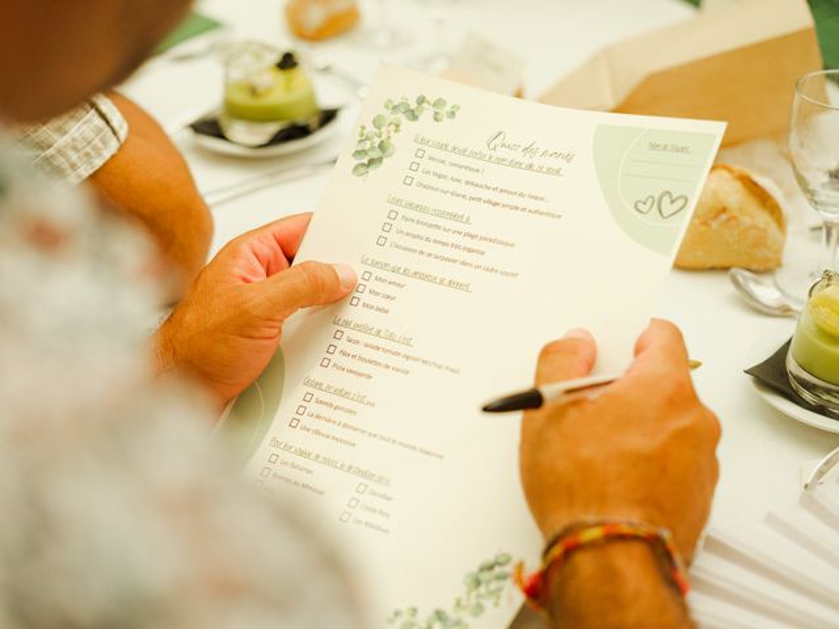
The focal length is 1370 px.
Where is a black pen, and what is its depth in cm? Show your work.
Location: (556, 392)
Opposite edges: (483, 408), (700, 363)
Apparent size = √((700 − 483)² + (408 − 363)²) = 222 px
Actual size ≈ 11.7 cm
Depth = focal length × actual size ÷ apparent size = 1370 × 11.7 ÷ 222 = 72.2 cm
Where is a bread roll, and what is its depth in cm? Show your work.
Location: (734, 224)
Opposite edges: (707, 267), (759, 184)
Apparent size = √((759 − 707)² + (267 − 184)²) = 98 px
Actual size ≈ 6.8 cm
Depth = focal length × actual size ÷ apparent size = 1370 × 6.8 ÷ 98 = 95.1 cm
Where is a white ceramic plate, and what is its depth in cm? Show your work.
Location: (266, 150)
Opposite edges: (195, 143), (333, 134)
Apparent size = √((333 − 195)² + (143 − 134)²) = 138 px
Actual size ≈ 11.4 cm
Depth = focal length × actual size ÷ apparent size = 1370 × 11.4 ÷ 138 = 113.2 cm
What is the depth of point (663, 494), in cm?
70.3
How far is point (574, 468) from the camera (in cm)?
70.4
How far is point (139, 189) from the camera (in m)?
0.985
